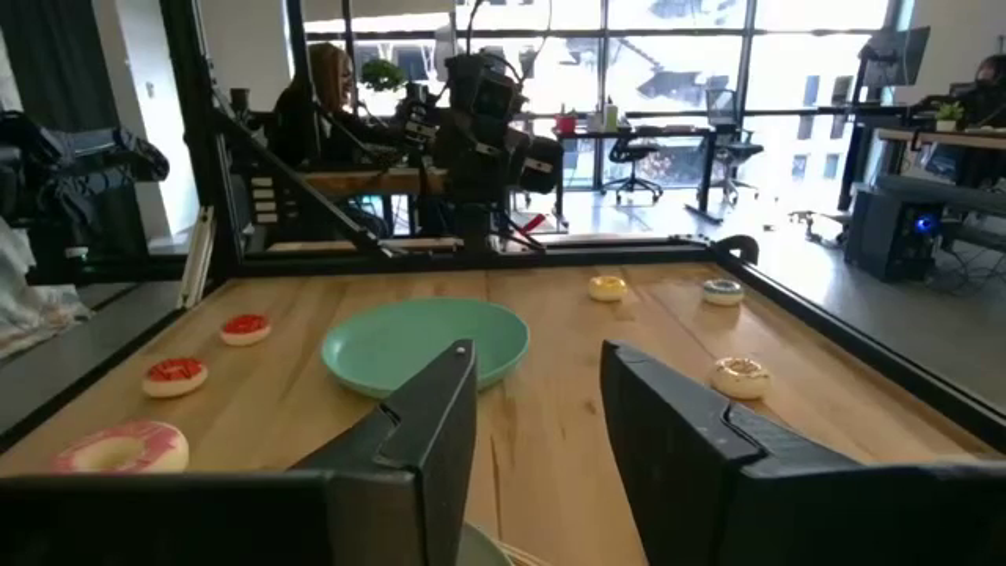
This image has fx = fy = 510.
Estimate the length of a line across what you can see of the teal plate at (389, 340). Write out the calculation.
Real size ~ 19.5 cm
Opposite edges: (322, 354), (529, 337)
Size in the image = sqrt((529 - 322)**2 + (354 - 337)**2) = 208 px
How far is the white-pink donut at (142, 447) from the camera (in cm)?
32.4
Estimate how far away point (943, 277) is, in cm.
329.3
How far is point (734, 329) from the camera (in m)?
0.563
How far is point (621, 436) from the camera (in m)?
0.096
